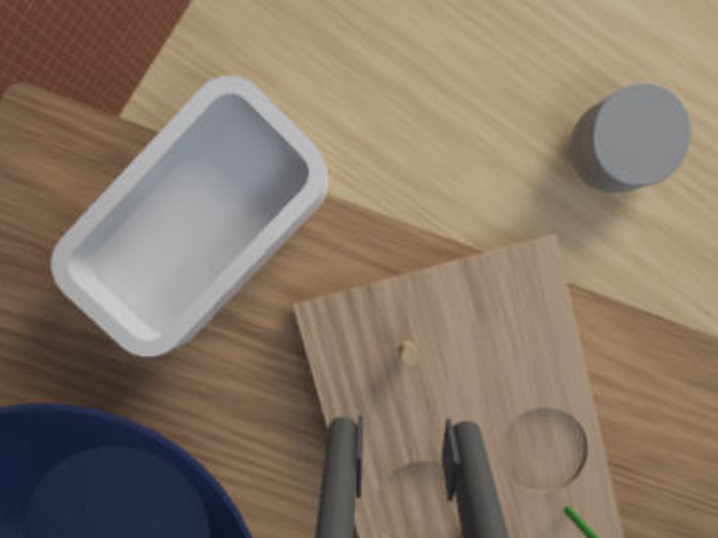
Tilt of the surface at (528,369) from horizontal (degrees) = 0
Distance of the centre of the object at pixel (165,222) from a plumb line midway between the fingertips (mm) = 109
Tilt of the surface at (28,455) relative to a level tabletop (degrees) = 52
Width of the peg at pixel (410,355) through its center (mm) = 8
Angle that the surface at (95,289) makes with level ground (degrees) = 86
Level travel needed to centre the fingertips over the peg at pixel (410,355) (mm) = 15
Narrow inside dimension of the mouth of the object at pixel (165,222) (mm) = 54
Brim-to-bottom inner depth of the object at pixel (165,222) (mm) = 20
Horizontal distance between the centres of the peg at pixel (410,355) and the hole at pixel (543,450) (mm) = 86
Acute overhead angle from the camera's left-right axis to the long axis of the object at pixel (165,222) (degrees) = 45
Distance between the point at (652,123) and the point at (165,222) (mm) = 232
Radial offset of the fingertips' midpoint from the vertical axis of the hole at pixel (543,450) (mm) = 95
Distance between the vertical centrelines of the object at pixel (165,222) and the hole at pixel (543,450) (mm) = 203
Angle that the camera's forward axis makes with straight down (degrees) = 2
